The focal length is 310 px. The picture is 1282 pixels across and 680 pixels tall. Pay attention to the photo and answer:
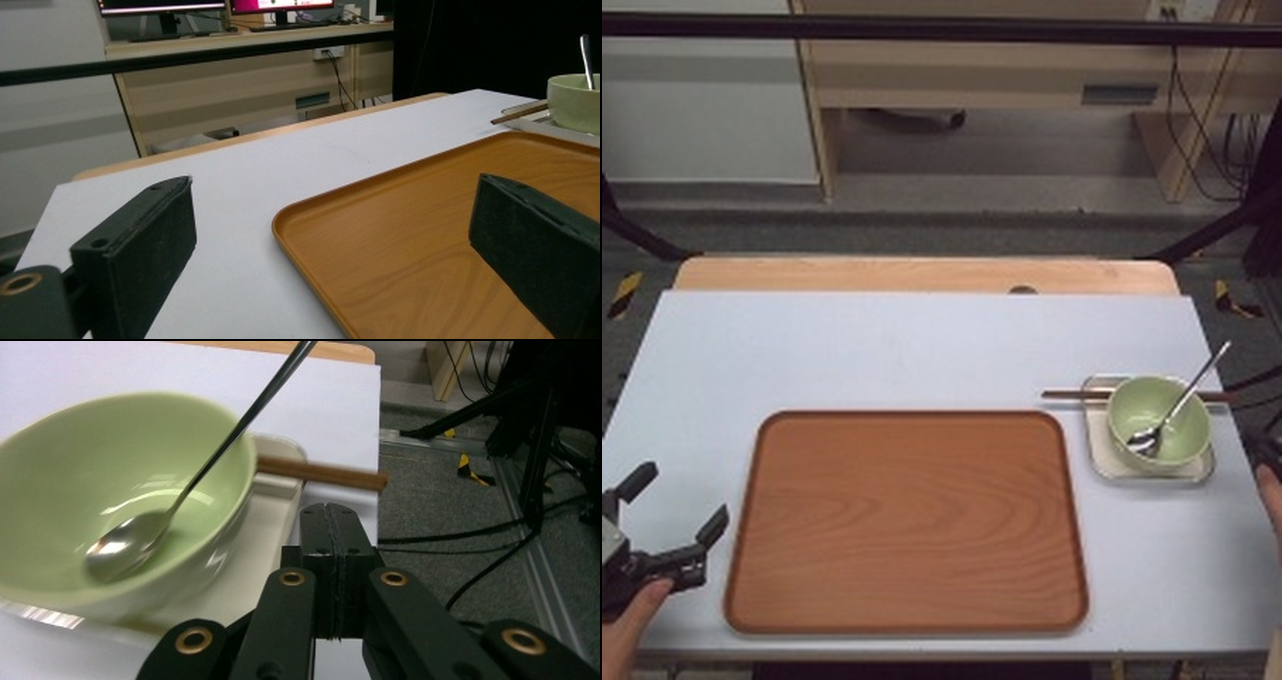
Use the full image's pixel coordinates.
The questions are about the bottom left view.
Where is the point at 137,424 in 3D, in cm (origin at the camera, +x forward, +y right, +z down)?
(17.2, -9.1, -4.9)

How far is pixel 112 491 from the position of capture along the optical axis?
0.594ft

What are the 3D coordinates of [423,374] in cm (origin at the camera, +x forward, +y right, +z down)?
(154.1, 62.7, -68.8)

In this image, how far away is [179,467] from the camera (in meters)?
0.19

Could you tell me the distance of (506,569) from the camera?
874mm

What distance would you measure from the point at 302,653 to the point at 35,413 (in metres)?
0.33

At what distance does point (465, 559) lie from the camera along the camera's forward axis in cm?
89.3

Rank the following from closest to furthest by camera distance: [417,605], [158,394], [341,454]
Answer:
[417,605]
[158,394]
[341,454]

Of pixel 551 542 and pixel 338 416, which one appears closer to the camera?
pixel 338 416

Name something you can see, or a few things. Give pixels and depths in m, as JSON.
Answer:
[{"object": "bowl", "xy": [120, 493], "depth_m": 0.184}]

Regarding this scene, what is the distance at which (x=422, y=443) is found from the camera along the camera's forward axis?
1.20m

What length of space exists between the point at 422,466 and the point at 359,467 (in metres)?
0.99

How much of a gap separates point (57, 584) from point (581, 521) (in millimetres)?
1328

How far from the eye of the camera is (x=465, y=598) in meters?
0.82

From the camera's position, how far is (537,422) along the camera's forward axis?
0.98 metres

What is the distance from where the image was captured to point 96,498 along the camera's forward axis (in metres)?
0.18

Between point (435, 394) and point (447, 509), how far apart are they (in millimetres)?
695

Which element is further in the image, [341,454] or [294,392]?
[294,392]
